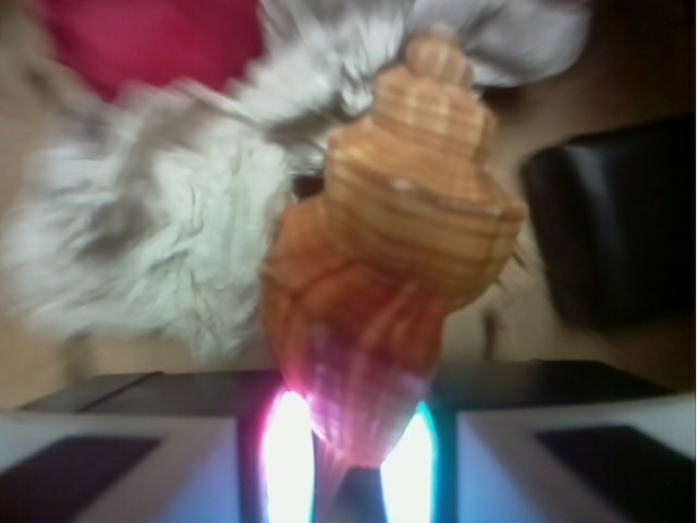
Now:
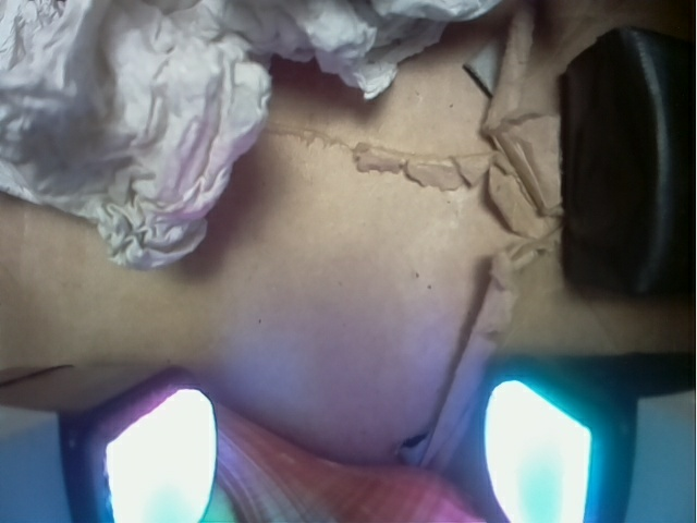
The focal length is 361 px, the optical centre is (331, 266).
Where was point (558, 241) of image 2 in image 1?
[540, 284]
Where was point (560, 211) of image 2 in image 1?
[537, 264]
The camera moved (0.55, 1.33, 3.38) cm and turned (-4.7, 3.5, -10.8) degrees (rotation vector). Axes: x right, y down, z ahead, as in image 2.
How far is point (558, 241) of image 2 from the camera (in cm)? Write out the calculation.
Same point in image 1: (540, 284)
Lens distortion: too large to triangulate
Estimated depth ≈ 7.8 cm
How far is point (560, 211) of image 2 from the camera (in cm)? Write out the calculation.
Same point in image 1: (537, 264)
Lens distortion: too large to triangulate
Estimated depth ≈ 7.6 cm
